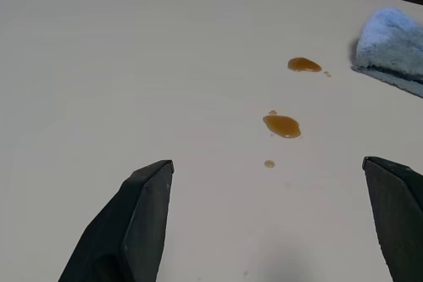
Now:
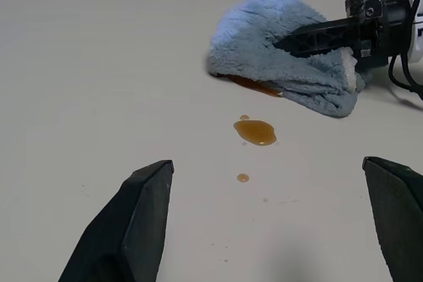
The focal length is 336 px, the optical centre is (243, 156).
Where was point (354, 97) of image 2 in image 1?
moved
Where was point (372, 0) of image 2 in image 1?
moved
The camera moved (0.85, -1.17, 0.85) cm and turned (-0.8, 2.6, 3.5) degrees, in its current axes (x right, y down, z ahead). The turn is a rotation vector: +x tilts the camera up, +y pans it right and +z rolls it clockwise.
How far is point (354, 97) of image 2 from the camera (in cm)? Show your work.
In image 1: it moved, so can't triangulate
Depth ~ 31.9 cm
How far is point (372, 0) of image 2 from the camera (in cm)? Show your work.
In image 1: it moved, so can't triangulate
Depth ~ 28.8 cm
